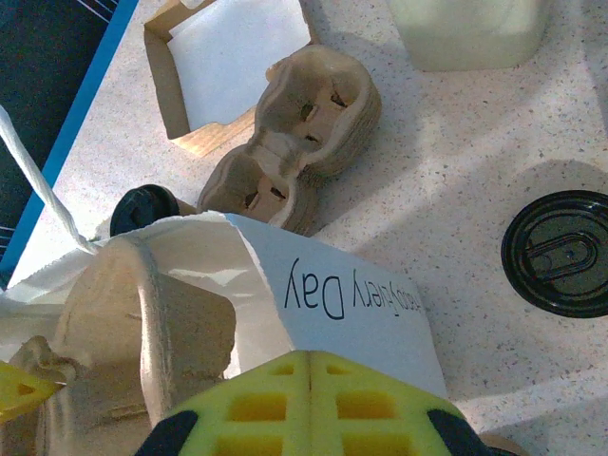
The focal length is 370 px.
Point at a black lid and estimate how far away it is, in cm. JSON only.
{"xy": [556, 239], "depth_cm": 27.8}
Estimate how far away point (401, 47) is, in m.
0.395
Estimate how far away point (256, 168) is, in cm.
38.1
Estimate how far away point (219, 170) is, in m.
0.369
